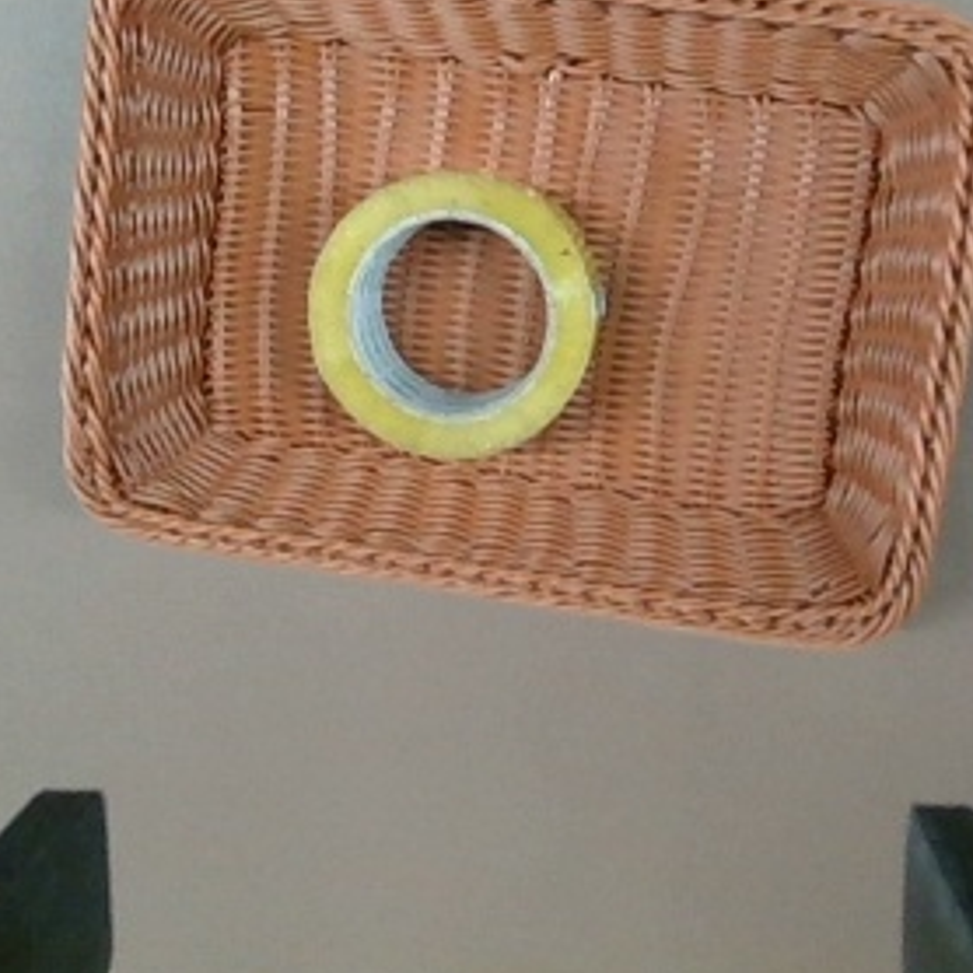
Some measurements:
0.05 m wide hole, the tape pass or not nope
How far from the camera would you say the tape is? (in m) 0.549 m
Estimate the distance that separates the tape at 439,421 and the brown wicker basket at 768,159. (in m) 0.173 m
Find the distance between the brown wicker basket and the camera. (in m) 0.564 m
